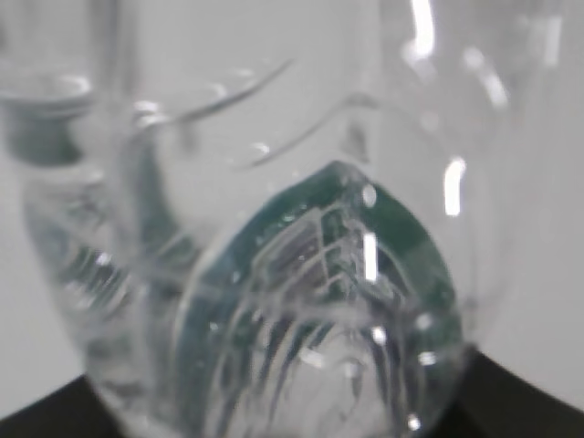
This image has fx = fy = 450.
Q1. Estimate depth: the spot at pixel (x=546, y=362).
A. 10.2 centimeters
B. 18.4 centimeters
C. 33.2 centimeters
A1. C. 33.2 centimeters

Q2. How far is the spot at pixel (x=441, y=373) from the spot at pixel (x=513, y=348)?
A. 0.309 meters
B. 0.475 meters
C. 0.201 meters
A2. A. 0.309 meters

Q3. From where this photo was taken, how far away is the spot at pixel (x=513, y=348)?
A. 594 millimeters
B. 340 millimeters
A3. B. 340 millimeters

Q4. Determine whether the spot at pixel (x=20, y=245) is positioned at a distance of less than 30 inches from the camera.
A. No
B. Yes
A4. B. Yes

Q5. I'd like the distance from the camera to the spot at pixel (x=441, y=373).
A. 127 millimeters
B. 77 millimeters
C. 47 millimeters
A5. B. 77 millimeters

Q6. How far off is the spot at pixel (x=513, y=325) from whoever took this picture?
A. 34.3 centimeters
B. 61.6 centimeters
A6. A. 34.3 centimeters

